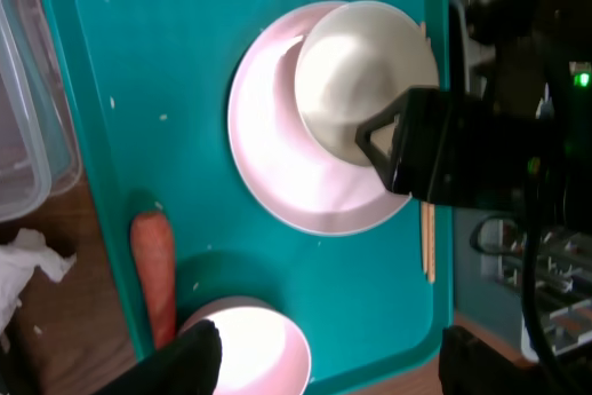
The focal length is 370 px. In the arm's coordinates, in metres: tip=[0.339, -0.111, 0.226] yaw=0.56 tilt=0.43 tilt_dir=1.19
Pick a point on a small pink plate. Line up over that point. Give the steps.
Small pink plate: pixel (270, 132)
Where the gripper would land: (232, 193)
Gap right in the image ≈ 0.031 m
Gap up in the image ≈ 0.050 m
Image right, in the arm's axes = (cos(yaw), sin(yaw)) = (cos(0.56), sin(0.56)) = (0.847, 0.531)
Image up, in the arm's axes = (-sin(yaw), cos(yaw)) = (-0.531, 0.847)
Move = gap right × image right + gap up × image up = 0.031 × (0.847, 0.531) + 0.050 × (-0.531, 0.847) = (0.000, 0.059) m
Target = tip + move = (0.339, -0.111) + (0.000, 0.059) = (0.339, -0.052) m
Distance to move = √(0.000² + 0.059²) = 0.059 m
Lined up already (within 0.02 m)? 0.059 ≥ 0.02, so no
